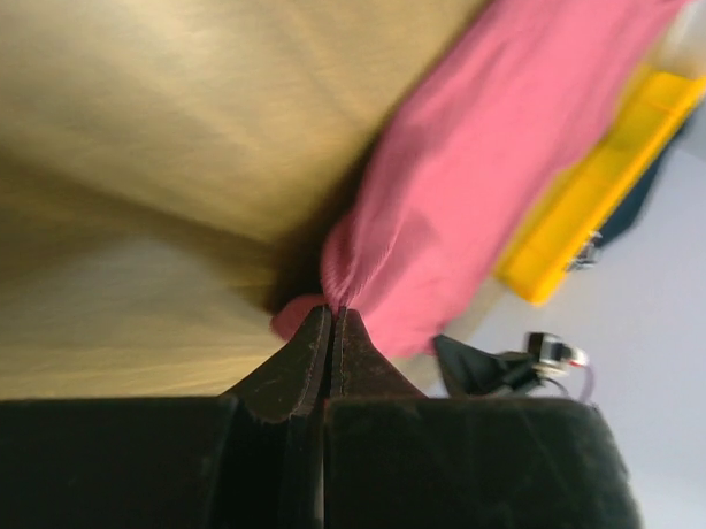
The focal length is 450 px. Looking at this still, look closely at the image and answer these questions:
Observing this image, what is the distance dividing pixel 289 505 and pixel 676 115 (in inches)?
27.88

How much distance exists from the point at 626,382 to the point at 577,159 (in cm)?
48.1

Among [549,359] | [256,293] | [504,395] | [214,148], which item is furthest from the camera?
[549,359]

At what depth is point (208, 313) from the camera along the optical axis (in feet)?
0.54

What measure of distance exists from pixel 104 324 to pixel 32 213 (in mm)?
44

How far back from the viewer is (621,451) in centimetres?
76.8

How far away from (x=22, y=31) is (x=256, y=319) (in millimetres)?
134

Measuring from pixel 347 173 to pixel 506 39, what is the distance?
9.6 cm

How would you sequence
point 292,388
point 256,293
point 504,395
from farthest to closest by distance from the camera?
point 504,395 → point 256,293 → point 292,388

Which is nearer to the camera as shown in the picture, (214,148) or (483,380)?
(214,148)

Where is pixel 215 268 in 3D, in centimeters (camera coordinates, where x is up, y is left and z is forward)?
(-0.1, 4.6, 15.2)

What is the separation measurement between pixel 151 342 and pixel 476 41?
168 mm

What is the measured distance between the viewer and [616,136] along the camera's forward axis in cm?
61.2

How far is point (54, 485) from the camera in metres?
0.03

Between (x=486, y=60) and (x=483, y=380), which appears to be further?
(x=483, y=380)

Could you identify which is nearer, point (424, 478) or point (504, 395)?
point (424, 478)

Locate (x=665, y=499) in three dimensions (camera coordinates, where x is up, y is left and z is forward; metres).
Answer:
(-0.389, -0.517, 0.733)

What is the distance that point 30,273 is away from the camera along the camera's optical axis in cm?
10.2

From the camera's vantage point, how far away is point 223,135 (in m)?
0.12

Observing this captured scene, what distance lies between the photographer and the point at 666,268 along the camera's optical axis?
2.560 feet

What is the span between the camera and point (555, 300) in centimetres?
84.0

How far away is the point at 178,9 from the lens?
9.2cm

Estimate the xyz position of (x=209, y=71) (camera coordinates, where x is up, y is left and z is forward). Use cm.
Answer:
(4.5, 3.4, 10.6)
